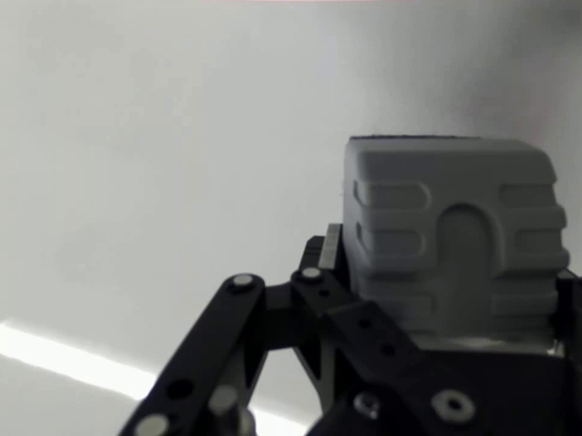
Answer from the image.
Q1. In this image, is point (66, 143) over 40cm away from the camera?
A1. No

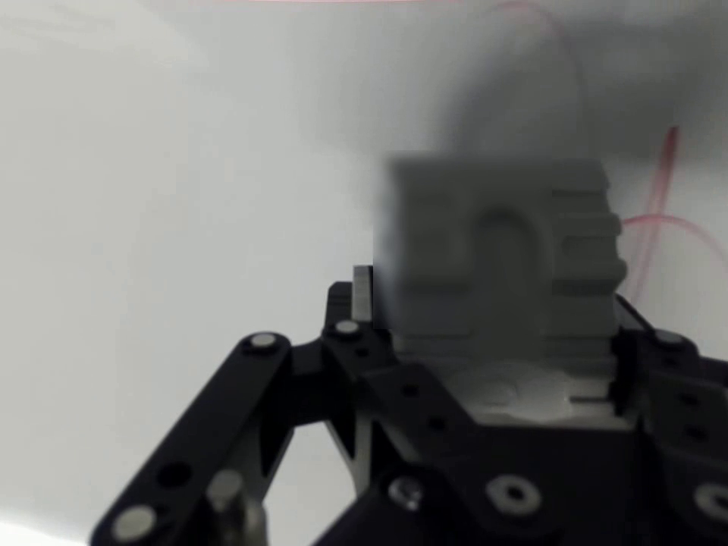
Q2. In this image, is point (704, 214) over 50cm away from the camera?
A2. No

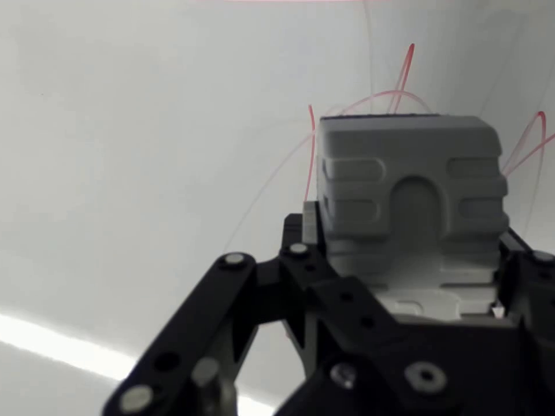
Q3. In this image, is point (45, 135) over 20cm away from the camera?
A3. Yes

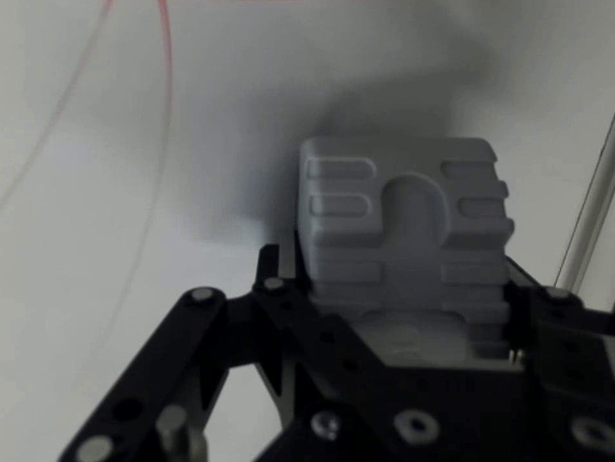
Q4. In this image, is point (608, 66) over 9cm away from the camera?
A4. Yes

